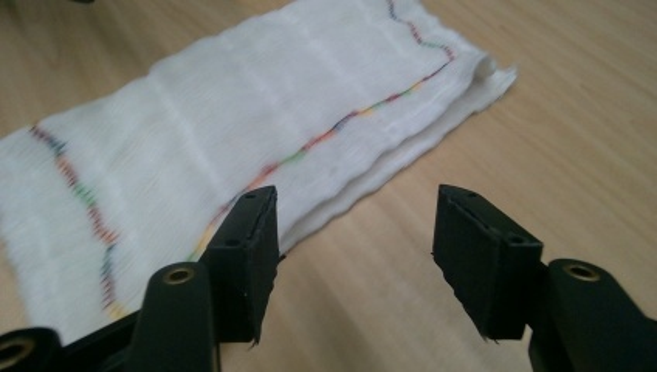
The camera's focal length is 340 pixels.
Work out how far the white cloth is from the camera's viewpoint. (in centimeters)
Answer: Roughly 20.2cm
